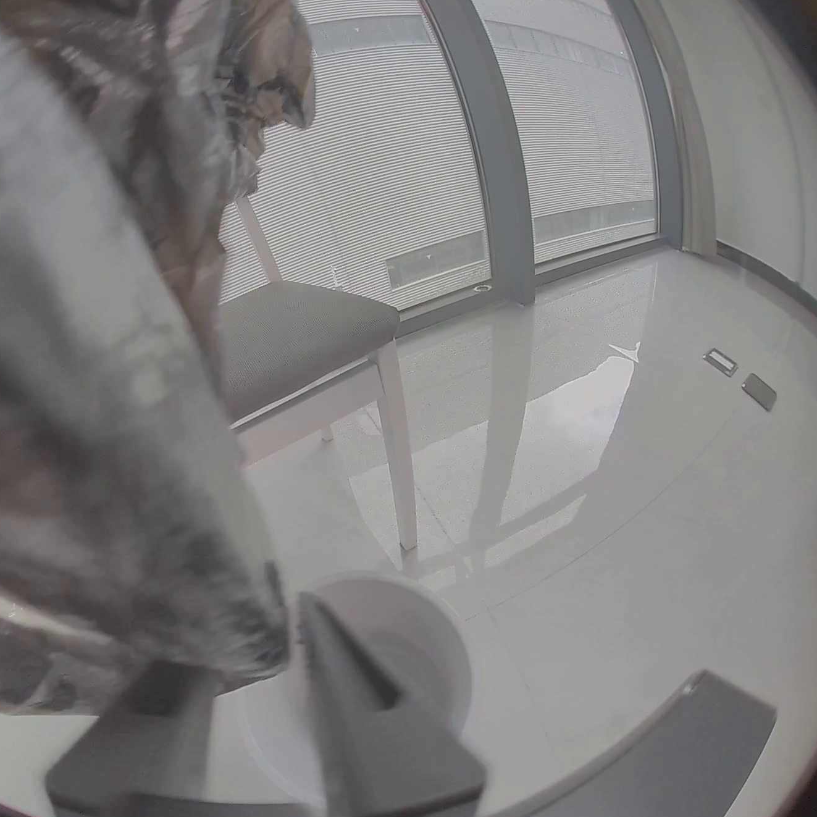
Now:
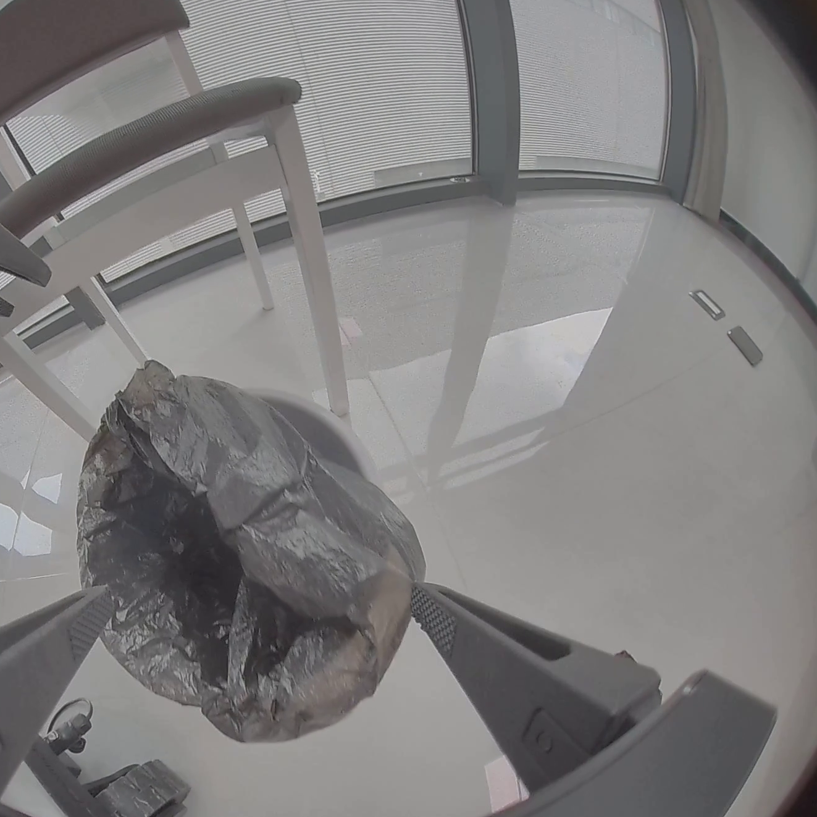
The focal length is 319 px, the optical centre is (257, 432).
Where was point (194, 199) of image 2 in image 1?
[313, 415]
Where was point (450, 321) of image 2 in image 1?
[494, 443]
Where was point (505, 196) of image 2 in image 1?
[525, 296]
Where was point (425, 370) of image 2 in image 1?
[478, 497]
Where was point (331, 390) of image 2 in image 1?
[402, 531]
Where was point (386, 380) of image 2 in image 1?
[445, 510]
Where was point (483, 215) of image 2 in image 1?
[506, 320]
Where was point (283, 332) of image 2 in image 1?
[345, 464]
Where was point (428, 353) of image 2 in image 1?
[479, 479]
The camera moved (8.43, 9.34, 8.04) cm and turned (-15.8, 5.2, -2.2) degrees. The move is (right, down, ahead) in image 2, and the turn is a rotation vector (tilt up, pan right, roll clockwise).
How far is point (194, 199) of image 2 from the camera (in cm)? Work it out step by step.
Same point in image 1: (313, 415)
Lens distortion: too large to triangulate
Depth ≈ 23.1 cm
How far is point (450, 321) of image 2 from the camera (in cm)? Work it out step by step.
Same point in image 1: (494, 443)
Lens distortion: too large to triangulate
Depth ≈ 55.9 cm
